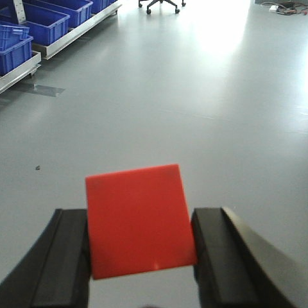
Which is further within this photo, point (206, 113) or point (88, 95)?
point (88, 95)

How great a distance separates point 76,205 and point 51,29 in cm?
158.3

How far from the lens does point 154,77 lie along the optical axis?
249.8 centimetres

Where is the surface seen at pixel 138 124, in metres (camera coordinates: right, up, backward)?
(-0.093, 0.183, -1.971)

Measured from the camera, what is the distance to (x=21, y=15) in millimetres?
2253

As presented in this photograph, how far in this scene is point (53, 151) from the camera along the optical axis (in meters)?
1.758

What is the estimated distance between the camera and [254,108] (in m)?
2.124

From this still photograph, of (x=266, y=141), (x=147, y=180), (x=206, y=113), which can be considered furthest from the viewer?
(x=206, y=113)

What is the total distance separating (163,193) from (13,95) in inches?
95.86

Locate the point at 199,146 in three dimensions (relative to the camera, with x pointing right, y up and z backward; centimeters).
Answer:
(25.9, 4.2, -179.7)

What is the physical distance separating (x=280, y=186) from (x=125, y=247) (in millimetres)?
1562

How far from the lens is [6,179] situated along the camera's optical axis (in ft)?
5.177

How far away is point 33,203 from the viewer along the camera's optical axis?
145.3 centimetres

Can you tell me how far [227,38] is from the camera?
319.4 cm

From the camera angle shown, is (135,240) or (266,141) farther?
(266,141)

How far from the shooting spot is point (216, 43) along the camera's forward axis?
10.166 feet

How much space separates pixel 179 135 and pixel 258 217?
0.686 metres

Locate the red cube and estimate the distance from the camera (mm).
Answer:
[139, 220], 115 mm
